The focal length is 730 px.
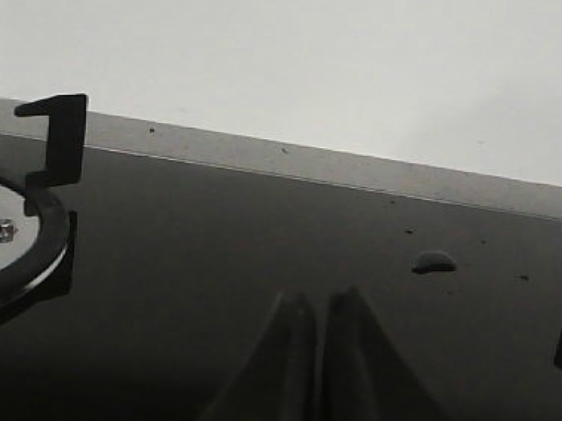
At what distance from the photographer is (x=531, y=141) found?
0.574 m

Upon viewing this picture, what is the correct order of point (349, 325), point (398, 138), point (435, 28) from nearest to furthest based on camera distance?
point (349, 325) < point (435, 28) < point (398, 138)

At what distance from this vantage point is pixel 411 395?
0.084 metres

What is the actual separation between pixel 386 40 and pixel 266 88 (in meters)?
0.101

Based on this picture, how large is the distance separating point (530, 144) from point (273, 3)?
0.233m

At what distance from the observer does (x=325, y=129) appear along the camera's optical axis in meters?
0.578

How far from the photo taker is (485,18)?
539mm

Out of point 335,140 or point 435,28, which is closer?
point 435,28

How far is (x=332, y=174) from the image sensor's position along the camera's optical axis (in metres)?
0.530

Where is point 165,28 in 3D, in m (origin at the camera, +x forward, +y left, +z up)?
(0.551, 0.088, 0.138)

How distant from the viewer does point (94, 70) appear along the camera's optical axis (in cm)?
56.7

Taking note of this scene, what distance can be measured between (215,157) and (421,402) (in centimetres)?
45.1

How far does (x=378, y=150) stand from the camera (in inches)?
22.98

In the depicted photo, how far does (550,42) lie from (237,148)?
0.832 ft

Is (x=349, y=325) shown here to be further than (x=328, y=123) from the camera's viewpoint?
No

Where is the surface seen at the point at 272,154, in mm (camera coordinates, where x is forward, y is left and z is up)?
(551, 7, 42)

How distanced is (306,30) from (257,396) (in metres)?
0.491

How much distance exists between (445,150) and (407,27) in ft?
0.345

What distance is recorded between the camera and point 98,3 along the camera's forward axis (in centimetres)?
54.6

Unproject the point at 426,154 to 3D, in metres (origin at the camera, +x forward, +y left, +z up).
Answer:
(0.583, -0.117, 0.045)

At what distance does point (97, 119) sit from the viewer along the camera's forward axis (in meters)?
0.567

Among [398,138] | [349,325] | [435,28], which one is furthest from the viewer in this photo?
[398,138]

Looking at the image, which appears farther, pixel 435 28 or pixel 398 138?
pixel 398 138
